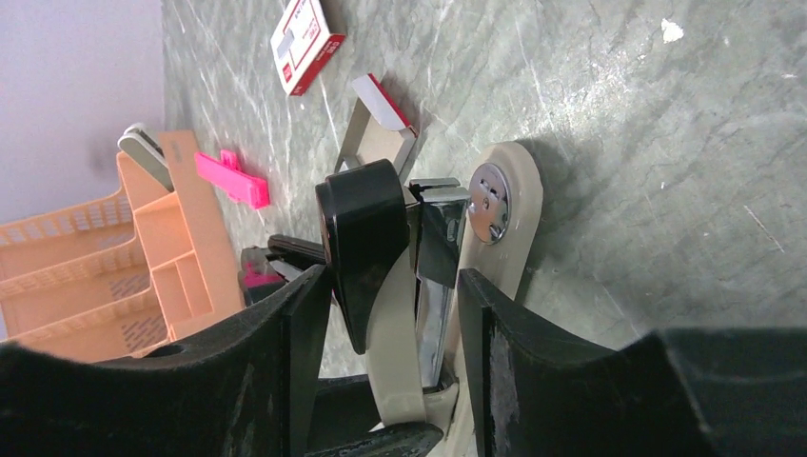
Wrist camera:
**Question:** What's the remaining forward stroke to the small box seen at (309, 33)?
**Answer:** 14.2 cm

**Question:** left or right of the gripper, the small box seen at (309, 33)?
**Answer:** left

